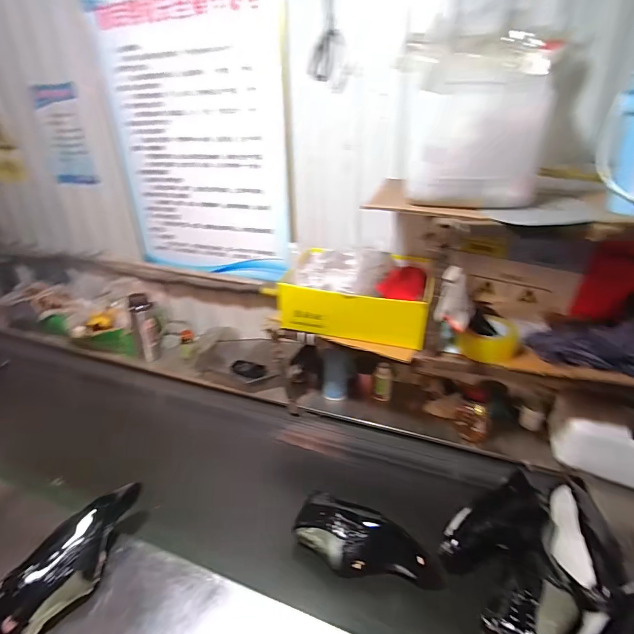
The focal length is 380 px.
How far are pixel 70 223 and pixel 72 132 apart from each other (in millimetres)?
337

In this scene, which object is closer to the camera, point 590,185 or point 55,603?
point 55,603

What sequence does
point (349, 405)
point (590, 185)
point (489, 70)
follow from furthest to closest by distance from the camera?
point (349, 405)
point (590, 185)
point (489, 70)

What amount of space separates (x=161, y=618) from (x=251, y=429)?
1.907ft

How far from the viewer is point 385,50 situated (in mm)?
836

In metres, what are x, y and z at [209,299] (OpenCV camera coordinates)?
(-0.383, -0.064, 1.362)

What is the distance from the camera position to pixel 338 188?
3.325 feet

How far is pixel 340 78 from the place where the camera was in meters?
0.90

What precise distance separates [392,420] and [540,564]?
50.7 cm

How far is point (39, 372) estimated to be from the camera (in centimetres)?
132.4

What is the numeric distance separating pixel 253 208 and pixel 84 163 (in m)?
0.68

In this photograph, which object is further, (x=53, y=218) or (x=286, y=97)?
(x=53, y=218)

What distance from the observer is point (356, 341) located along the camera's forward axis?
875mm

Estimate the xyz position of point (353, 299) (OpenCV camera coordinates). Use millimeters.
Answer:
(81, -39, 843)

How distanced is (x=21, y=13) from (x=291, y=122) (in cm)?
97.7

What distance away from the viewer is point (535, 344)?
0.84 metres

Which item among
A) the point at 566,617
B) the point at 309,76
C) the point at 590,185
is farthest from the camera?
the point at 309,76

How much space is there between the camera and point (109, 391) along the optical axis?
1.34 m

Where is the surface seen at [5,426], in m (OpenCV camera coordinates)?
(-1.022, 0.360, 1.252)

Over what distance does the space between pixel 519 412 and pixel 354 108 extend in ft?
2.90

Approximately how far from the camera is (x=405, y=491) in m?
0.74

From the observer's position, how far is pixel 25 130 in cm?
137.4

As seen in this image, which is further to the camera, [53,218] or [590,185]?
[53,218]
